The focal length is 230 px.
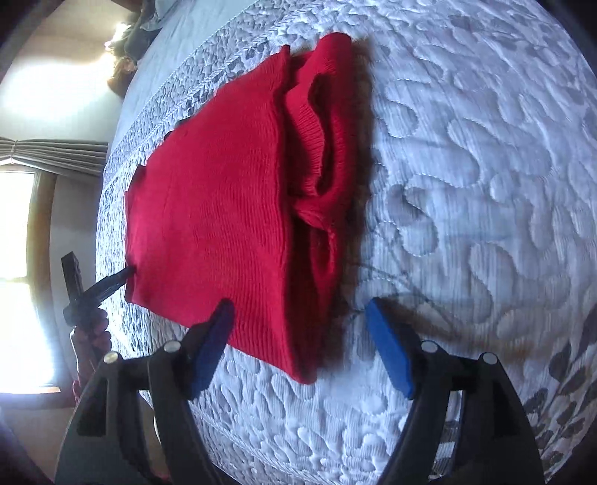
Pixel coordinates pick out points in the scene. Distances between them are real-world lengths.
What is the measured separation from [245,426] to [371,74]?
0.32 meters

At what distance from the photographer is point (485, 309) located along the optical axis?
7.8 centimetres

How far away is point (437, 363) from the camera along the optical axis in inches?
2.50

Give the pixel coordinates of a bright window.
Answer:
[14,261]

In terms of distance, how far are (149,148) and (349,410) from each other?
1.758ft

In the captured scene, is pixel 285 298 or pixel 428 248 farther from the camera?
pixel 285 298

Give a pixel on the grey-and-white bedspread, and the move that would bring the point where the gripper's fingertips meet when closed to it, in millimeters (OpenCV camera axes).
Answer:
(485, 186), offset (87, -65, -49)

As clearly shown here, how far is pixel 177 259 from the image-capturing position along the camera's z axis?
0.23 m

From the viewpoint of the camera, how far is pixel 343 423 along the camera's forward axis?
0.378 ft

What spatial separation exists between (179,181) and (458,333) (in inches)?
11.07

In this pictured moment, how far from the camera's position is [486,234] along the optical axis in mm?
80

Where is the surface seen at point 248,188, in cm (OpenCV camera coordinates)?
(-3.7, -4.0, 15.7)

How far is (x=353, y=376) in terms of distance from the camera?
0.12 meters

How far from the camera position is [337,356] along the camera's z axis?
12.5cm

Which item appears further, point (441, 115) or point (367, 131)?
point (367, 131)

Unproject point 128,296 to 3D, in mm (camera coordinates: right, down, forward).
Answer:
(-333, 99, 345)

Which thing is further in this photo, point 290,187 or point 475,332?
point 290,187

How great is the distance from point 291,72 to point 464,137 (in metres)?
0.14

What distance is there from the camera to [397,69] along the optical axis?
10.6 centimetres
